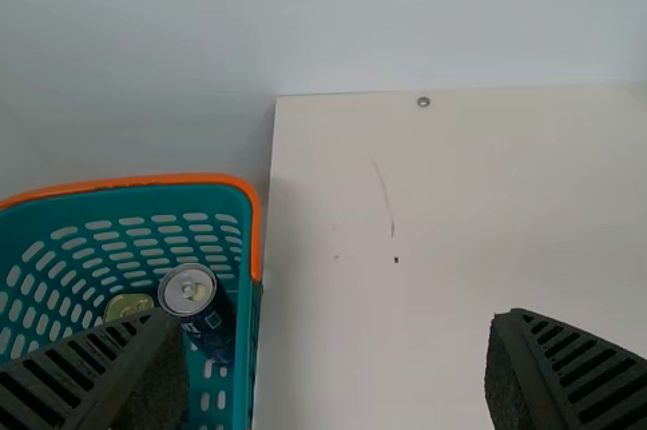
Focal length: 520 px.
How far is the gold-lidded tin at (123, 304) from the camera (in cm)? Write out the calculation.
Real size ≈ 5.1 cm
Endpoints: (105, 311), (149, 296)
Size in pixels = √((149 − 105)² + (311 − 296)²) = 46 px
Distance from the camera = focal length × real size / size in pixels = 520 × 5.1 / 46 = 57.7 cm
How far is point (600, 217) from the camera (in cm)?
51.6
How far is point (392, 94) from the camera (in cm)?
60.1
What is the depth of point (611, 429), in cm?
8.1
